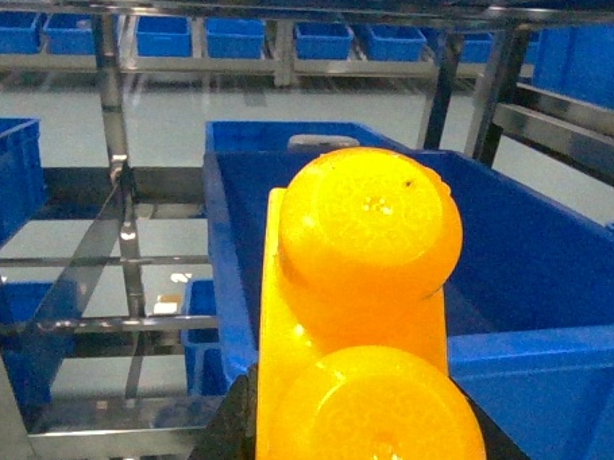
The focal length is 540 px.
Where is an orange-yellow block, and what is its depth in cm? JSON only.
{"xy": [366, 383], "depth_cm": 6.5}
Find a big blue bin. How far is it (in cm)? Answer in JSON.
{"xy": [602, 343], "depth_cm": 30.8}
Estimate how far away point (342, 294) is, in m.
0.07
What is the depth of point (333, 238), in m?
0.07
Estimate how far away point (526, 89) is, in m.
1.06
